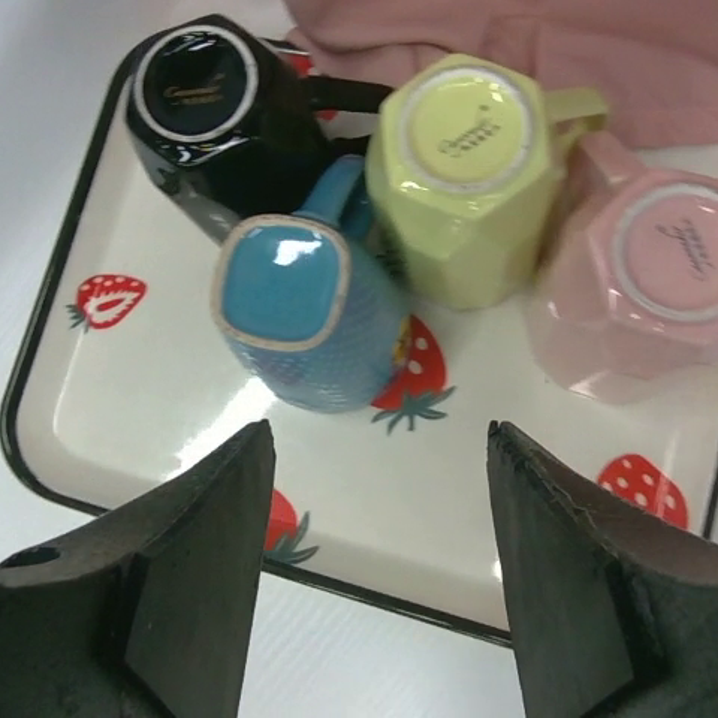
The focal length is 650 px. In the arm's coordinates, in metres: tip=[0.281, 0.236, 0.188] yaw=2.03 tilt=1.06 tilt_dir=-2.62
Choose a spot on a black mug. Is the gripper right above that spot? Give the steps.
Black mug: at (237, 150)
Going straight down, the gripper lands at: (420, 453)
Error right in the picture ~ -0.060 m
Error up in the picture ~ 0.108 m
Picture right, in the arm's axes = (cos(yaw), sin(yaw)) = (cos(2.03), sin(2.03)) = (-0.443, 0.896)
Picture up, in the arm's axes = (-sin(yaw), cos(yaw)) = (-0.896, -0.443)
Move = error right * picture right + error up * picture up = -0.060 * (-0.443, 0.896) + 0.108 * (-0.896, -0.443) = (-0.070, -0.102) m
New position = tip + move = (0.281, 0.236) + (-0.070, -0.102) = (0.211, 0.134) m
Length of the move = sqrt((-0.070)**2 + (-0.102)**2) = 0.124 m
Lined up (within 0.02 m)? 0.124 >= 0.02, so no
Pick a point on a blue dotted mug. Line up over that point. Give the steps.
Blue dotted mug: at (311, 314)
Going straight down, the gripper lands at: (420, 453)
Error right in the picture ~ -0.033 m
Error up in the picture ~ 0.046 m
Picture right, in the arm's axes = (cos(yaw), sin(yaw)) = (cos(2.03), sin(2.03)) = (-0.443, 0.896)
Picture up, in the arm's axes = (-sin(yaw), cos(yaw)) = (-0.896, -0.443)
Move = error right * picture right + error up * picture up = -0.033 * (-0.443, 0.896) + 0.046 * (-0.896, -0.443) = (-0.027, -0.050) m
New position = tip + move = (0.281, 0.236) + (-0.027, -0.050) = (0.254, 0.186) m
Length of the move = sqrt((-0.027)**2 + (-0.050)**2) = 0.057 m
Lined up already (within 0.02 m)? 0.057 >= 0.02, so no
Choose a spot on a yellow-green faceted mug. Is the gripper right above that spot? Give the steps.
Yellow-green faceted mug: at (474, 138)
Going straight down, the gripper lands at: (420, 453)
Error right in the picture ~ 0.026 m
Error up in the picture ~ 0.107 m
Picture right, in the arm's axes = (cos(yaw), sin(yaw)) = (cos(2.03), sin(2.03)) = (-0.443, 0.896)
Picture up, in the arm's axes = (-sin(yaw), cos(yaw)) = (-0.896, -0.443)
Move = error right * picture right + error up * picture up = 0.026 * (-0.443, 0.896) + 0.107 * (-0.896, -0.443) = (-0.107, -0.024) m
New position = tip + move = (0.281, 0.236) + (-0.107, -0.024) = (0.174, 0.212) m
Length of the move = sqrt((-0.107)**2 + (-0.024)**2) = 0.110 m
Lined up (within 0.02 m)? 0.110 >= 0.02, so no
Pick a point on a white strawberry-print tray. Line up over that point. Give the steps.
White strawberry-print tray: at (130, 395)
Going straight down, the gripper lands at: (420, 453)
Error right in the picture ~ -0.154 m
Error up in the picture ~ 0.030 m
Picture right, in the arm's axes = (cos(yaw), sin(yaw)) = (cos(2.03), sin(2.03)) = (-0.443, 0.896)
Picture up, in the arm's axes = (-sin(yaw), cos(yaw)) = (-0.896, -0.443)
Move = error right * picture right + error up * picture up = -0.154 * (-0.443, 0.896) + 0.030 * (-0.896, -0.443) = (0.041, -0.151) m
New position = tip + move = (0.281, 0.236) + (0.041, -0.151) = (0.322, 0.085) m
Length of the move = sqrt(0.041**2 + (-0.151)**2) = 0.156 m
Lined up already (within 0.02 m)? 0.156 >= 0.02, so no
